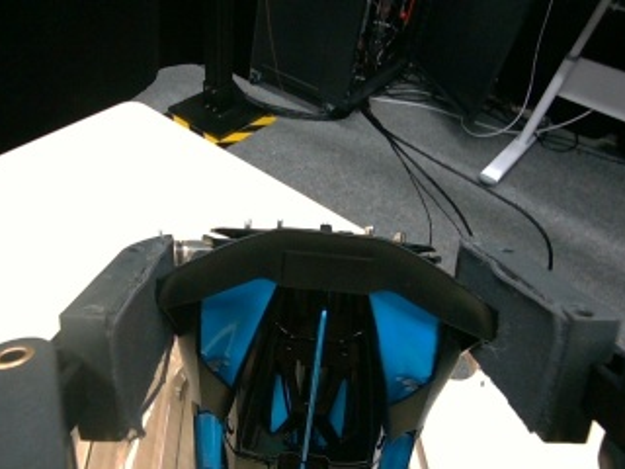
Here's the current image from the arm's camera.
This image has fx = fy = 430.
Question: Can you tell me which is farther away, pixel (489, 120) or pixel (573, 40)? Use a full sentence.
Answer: Of pixel (489, 120) and pixel (573, 40), the one sitting further away is pixel (489, 120).

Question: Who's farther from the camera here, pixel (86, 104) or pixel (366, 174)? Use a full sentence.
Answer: Between pixel (86, 104) and pixel (366, 174), the object deeper in the scene is pixel (366, 174).

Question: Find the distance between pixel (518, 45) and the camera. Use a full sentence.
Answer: Judging by eye, pixel (518, 45) is 177 cm from the camera.

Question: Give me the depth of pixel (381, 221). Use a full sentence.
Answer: The estimated depth of pixel (381, 221) from the camera is 139 cm.

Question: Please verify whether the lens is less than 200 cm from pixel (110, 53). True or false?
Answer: True

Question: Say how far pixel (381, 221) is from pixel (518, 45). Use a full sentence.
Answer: Measured in 3D, the distance from pixel (381, 221) to pixel (518, 45) is 101 cm.

